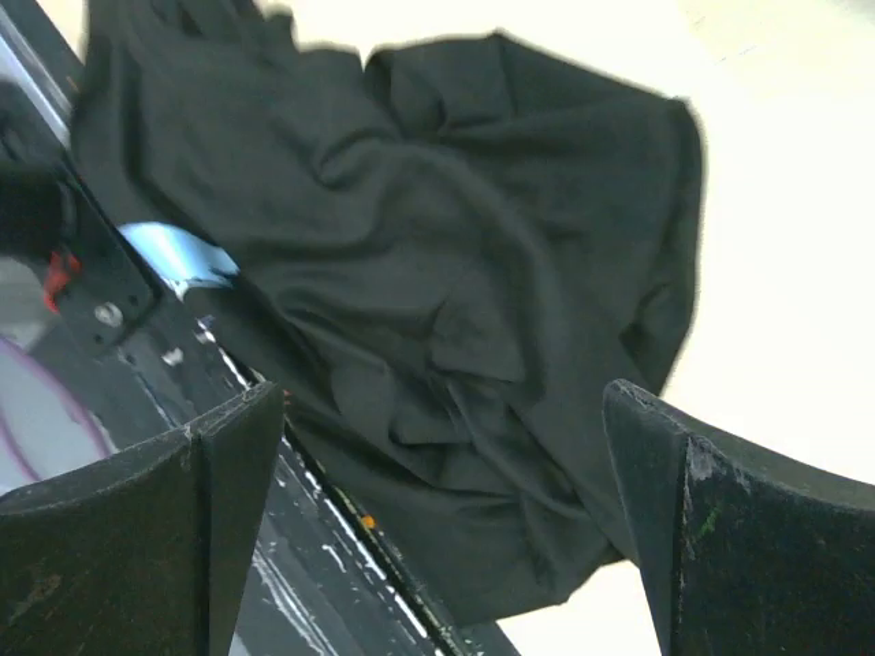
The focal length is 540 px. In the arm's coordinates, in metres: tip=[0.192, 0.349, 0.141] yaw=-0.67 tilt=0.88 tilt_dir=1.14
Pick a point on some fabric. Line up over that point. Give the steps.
Fabric: at (457, 222)
Going straight down, the gripper lands at: (500, 362)
Gap right in the image ≈ -0.018 m
Gap up in the image ≈ 0.060 m
Image right, in the arm's axes = (cos(yaw), sin(yaw)) = (cos(-0.67), sin(-0.67)) = (0.784, -0.621)
Image up, in the arm's axes = (-sin(yaw), cos(yaw)) = (0.621, 0.784)
Move = gap right × image right + gap up × image up = -0.018 × (0.784, -0.621) + 0.060 × (0.621, 0.784) = (0.023, 0.058) m
Goal = tip + move = (0.192, 0.349) + (0.023, 0.058) = (0.215, 0.407) m
Length of the move = √(0.023² + 0.058²) = 0.062 m
Lined up already (within 0.02 m)? 0.062 ≥ 0.02, so no
